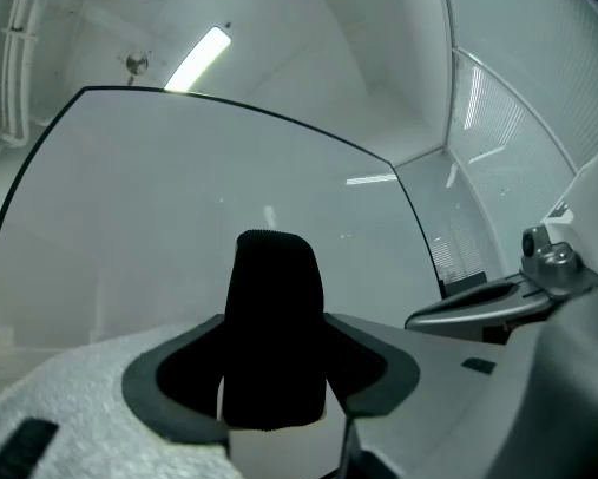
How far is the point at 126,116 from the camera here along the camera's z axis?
21.0cm

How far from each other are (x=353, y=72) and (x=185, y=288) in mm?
2842

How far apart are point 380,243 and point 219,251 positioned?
39.9cm

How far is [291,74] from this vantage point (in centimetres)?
167.8

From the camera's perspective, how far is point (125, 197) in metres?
0.18

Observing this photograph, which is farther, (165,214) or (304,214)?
(304,214)

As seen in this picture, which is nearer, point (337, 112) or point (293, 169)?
point (293, 169)

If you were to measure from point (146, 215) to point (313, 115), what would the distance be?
278.1 centimetres

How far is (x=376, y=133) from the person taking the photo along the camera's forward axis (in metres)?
1.99

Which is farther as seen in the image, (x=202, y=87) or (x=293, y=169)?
(x=202, y=87)

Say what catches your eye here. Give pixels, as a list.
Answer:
- long ceiling strip light (198, 57)

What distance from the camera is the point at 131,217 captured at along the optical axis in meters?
0.18

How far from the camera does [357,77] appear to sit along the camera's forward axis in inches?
71.62

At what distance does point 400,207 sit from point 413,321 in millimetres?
622

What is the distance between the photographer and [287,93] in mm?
1901

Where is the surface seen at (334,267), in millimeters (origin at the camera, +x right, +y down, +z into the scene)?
(68, 53, 344)

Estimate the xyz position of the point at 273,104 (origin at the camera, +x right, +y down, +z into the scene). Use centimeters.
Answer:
(-29.7, -180.7, 199.3)

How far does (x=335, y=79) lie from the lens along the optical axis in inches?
71.81
